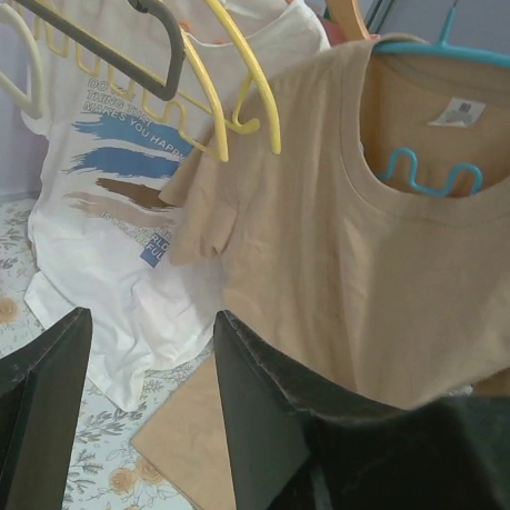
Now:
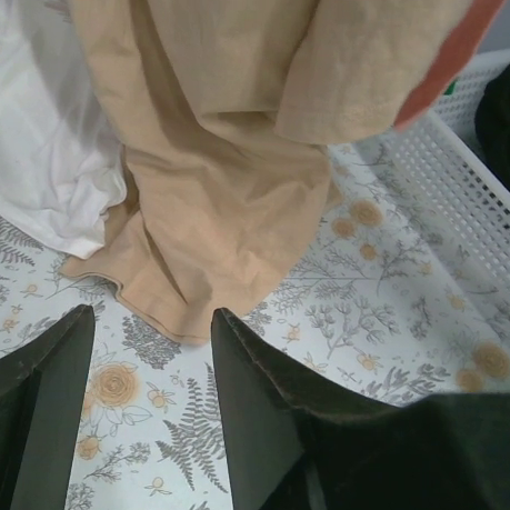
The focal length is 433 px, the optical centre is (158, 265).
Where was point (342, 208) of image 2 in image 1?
hidden
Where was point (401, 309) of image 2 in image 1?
hidden
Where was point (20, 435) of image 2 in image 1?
on the gripper
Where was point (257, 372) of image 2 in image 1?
on the gripper
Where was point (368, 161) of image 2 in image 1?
hidden
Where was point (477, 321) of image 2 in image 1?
hidden
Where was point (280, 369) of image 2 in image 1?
on the gripper
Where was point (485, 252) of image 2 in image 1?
hidden
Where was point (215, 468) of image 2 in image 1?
out of view
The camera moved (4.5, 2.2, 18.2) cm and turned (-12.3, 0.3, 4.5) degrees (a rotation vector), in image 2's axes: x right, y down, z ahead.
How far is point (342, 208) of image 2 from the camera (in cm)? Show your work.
In image 1: hidden, so can't triangulate
Estimated depth: about 52.3 cm
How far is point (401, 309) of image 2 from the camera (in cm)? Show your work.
In image 1: hidden, so can't triangulate
Estimated depth: about 46.3 cm
